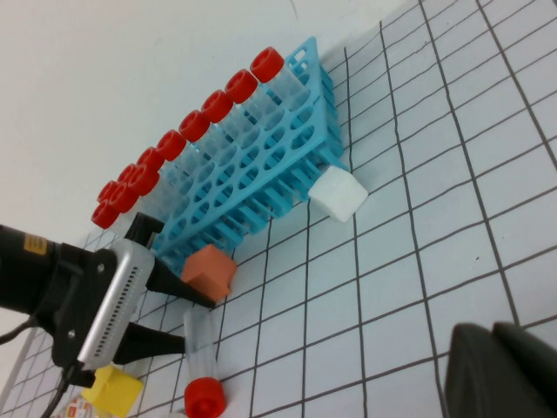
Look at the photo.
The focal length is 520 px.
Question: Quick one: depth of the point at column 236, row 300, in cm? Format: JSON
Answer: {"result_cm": 46.7}

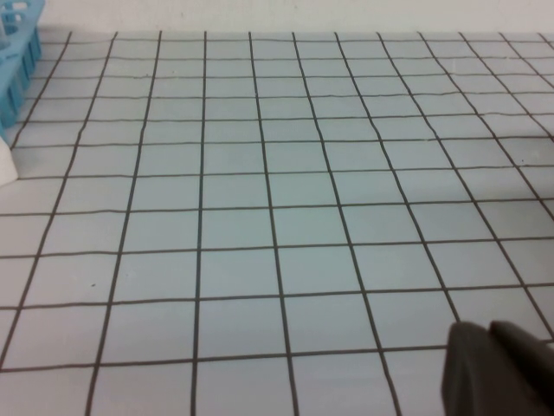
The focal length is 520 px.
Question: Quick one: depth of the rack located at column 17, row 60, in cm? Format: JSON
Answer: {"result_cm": 41.1}

